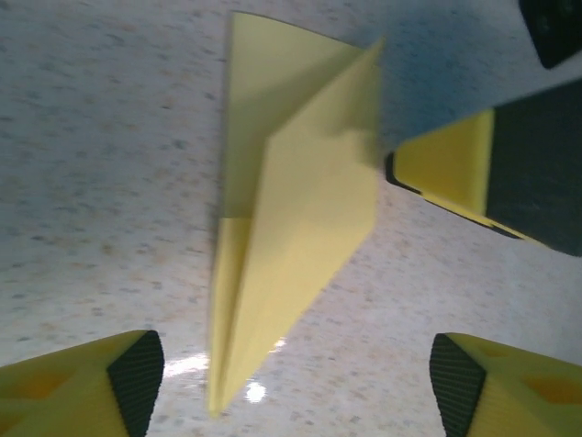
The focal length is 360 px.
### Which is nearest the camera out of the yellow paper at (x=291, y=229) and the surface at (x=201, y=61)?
the surface at (x=201, y=61)

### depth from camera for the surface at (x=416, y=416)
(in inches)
9.5 in

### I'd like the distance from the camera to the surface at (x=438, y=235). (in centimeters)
24.5 cm

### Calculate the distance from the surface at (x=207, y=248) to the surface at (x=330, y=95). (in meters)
0.102 m

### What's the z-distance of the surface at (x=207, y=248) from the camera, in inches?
6.4 in

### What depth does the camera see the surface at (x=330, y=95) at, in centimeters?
19.1 cm

